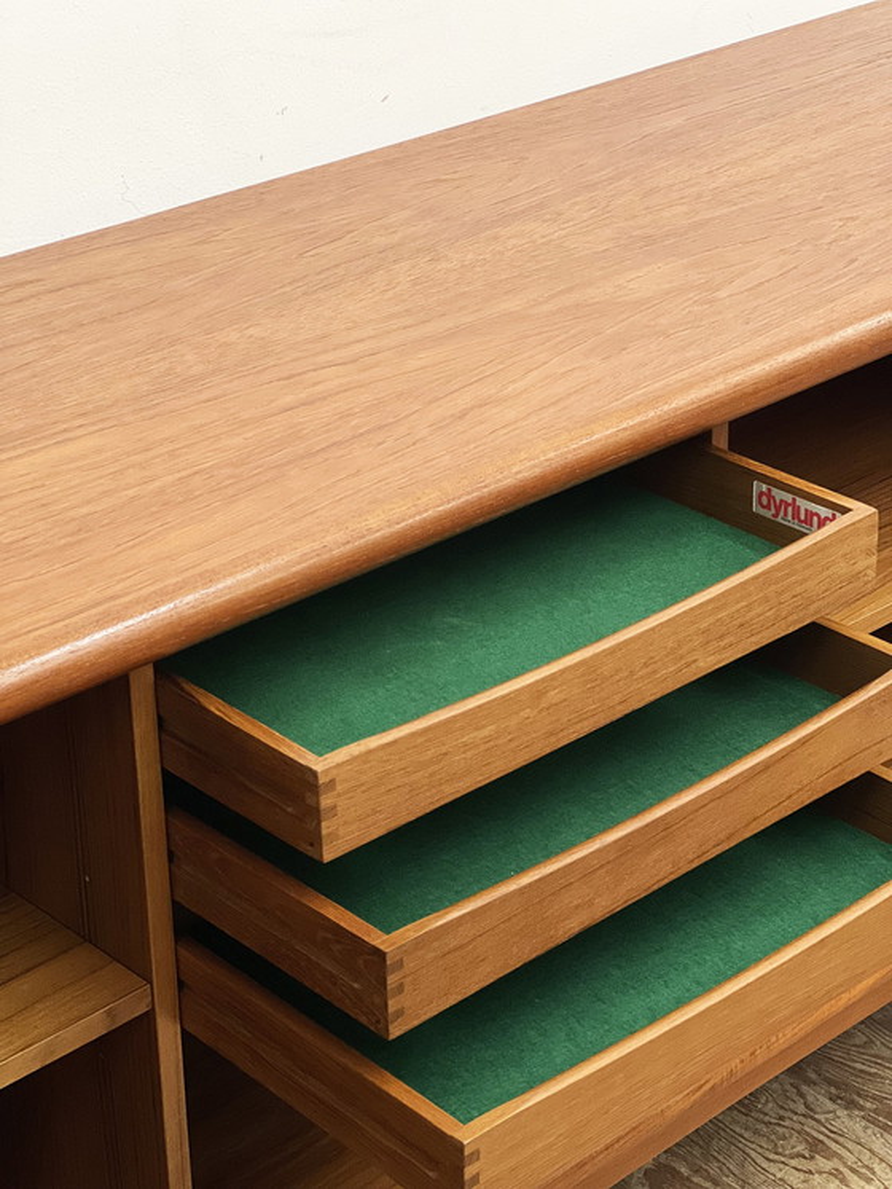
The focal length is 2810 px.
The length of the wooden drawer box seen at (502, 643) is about 0.46 meters.
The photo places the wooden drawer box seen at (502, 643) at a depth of 1.78 meters.
